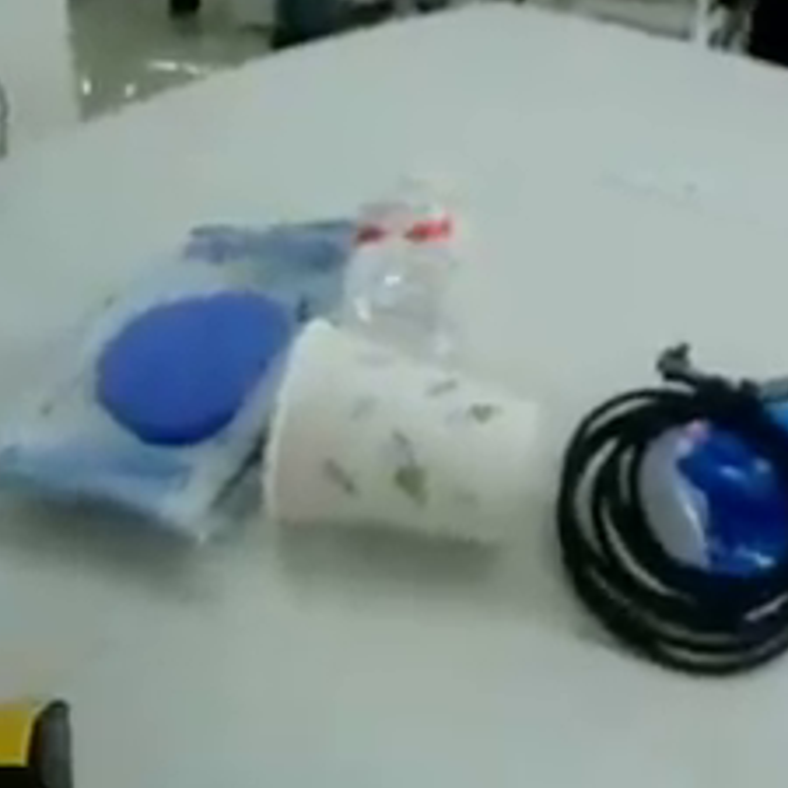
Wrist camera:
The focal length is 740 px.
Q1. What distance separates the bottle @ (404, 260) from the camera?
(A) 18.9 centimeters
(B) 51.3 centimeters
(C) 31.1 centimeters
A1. C

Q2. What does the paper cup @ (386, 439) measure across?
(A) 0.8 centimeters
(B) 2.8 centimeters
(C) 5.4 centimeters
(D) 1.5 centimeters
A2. C

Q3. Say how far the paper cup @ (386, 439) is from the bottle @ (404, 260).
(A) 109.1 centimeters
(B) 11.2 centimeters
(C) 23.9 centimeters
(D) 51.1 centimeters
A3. B

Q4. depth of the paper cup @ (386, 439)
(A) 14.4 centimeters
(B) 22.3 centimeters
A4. B

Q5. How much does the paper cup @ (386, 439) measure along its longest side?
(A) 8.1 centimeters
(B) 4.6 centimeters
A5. A

